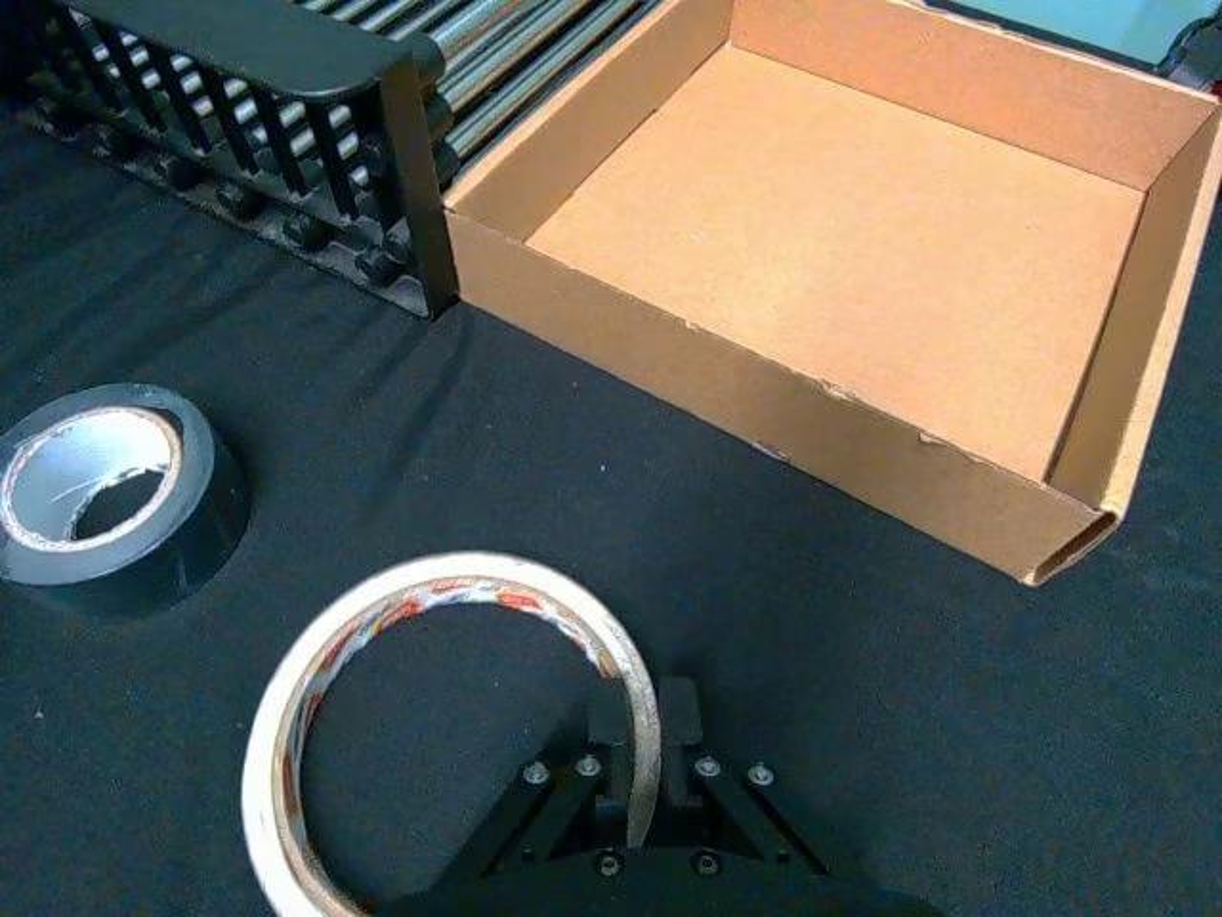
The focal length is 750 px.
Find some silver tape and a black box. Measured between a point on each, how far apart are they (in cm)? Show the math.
Silver tape: pixel (197, 505), depth: about 18.7 cm
Black box: pixel (268, 48), depth: about 18.1 cm
Difference across the image: about 11.3 cm
Depth difference = 18.7 - 18.1 = 0.6 cm
Straight-line distance = sqrt(difference across the image^2 + depth difference^2) = sqrt(11.3^2 + 0.6^2) = 11.3 cm
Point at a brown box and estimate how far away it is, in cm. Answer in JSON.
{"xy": [842, 230], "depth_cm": 28.0}
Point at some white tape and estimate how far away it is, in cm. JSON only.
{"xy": [390, 600], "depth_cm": 19.3}
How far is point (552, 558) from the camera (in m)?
0.207
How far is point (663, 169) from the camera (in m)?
0.296
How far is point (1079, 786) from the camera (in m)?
0.178
